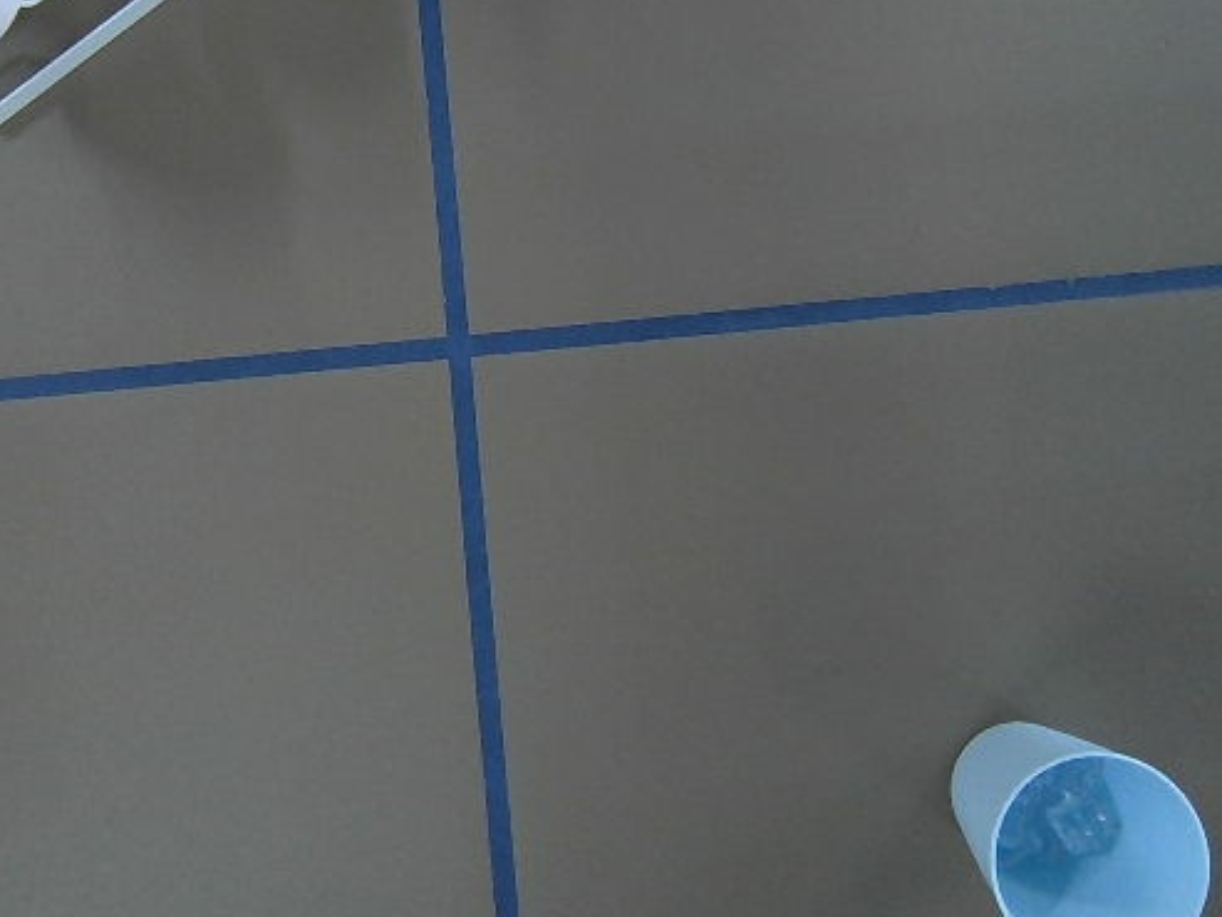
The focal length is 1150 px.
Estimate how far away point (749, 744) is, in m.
0.49
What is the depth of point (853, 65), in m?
0.51
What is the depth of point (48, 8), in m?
0.53
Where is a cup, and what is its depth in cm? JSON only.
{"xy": [1076, 829], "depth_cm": 45.7}
